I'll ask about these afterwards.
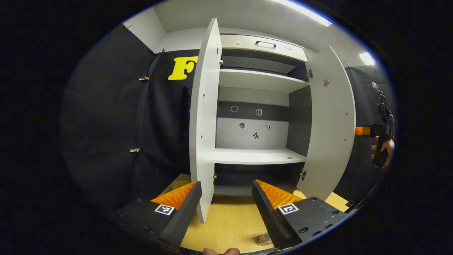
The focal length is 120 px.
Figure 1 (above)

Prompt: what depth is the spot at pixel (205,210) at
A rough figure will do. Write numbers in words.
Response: Twenty-seven centimetres

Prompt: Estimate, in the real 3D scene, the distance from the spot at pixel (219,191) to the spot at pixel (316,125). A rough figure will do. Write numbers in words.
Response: Fifty-eight centimetres

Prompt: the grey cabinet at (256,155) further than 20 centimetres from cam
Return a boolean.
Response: True

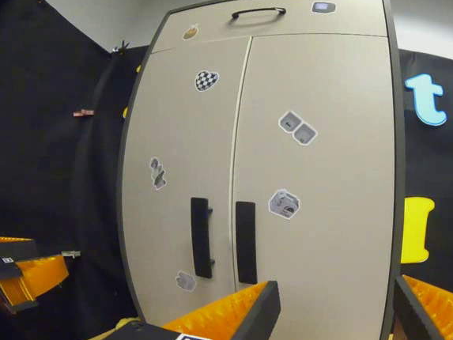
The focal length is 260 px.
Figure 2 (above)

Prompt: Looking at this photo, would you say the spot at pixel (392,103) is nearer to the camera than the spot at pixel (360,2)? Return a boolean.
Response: True

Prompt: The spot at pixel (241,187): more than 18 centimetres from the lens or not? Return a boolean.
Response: True

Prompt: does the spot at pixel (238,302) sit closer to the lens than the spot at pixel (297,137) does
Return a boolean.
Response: True

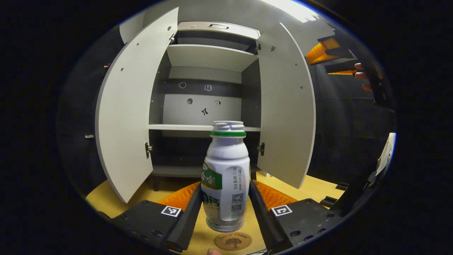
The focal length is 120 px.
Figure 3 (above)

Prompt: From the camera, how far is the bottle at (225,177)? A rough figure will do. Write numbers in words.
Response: Ten centimetres

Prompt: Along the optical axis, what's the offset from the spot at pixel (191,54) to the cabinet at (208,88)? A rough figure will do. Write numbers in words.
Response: Nineteen centimetres

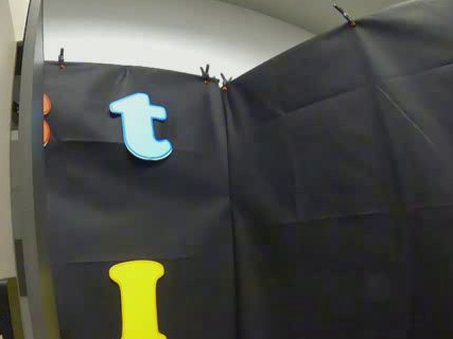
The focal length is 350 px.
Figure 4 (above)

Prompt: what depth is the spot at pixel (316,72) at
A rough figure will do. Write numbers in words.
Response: Ninety-seven centimetres

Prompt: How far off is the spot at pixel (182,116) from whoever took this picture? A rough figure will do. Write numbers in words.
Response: One hundred seventeen centimetres

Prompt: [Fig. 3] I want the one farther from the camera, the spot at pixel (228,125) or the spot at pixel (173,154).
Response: The spot at pixel (173,154)

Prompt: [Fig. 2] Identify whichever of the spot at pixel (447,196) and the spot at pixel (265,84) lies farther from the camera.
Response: The spot at pixel (447,196)

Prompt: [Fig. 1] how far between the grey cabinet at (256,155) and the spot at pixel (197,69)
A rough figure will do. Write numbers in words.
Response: Fifty-one centimetres

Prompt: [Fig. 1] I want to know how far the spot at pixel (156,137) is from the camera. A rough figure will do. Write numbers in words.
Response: Eighty-seven centimetres

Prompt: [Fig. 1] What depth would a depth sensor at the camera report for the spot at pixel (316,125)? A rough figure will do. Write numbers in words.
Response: Forty centimetres

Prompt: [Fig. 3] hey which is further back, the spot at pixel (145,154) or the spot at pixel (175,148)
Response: The spot at pixel (175,148)

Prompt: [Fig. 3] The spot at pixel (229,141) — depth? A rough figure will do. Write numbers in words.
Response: Eleven centimetres

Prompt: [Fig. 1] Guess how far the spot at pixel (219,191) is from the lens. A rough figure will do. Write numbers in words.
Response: Forty-seven centimetres

